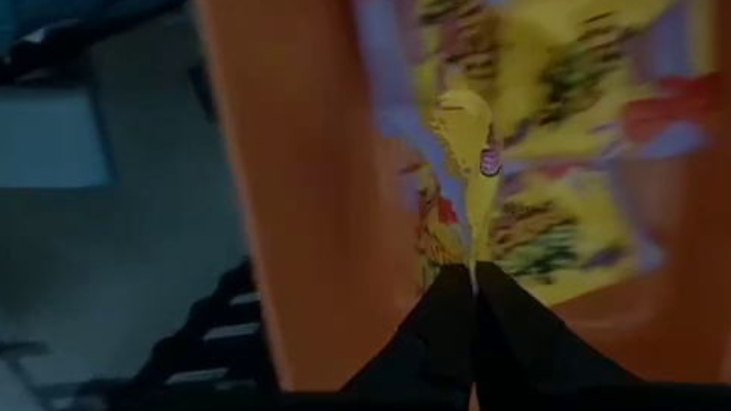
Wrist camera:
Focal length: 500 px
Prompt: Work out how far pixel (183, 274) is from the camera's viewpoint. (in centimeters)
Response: I'd estimate 133.1 cm.

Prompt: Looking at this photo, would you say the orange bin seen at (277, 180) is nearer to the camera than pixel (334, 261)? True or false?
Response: true

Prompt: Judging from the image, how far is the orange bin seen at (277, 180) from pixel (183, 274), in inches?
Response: I get 50.7 in.

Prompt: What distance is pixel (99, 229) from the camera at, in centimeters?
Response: Depth: 134.1 cm.

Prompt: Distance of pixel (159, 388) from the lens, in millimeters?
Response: Approximately 331 mm.

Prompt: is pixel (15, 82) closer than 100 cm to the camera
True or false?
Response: true

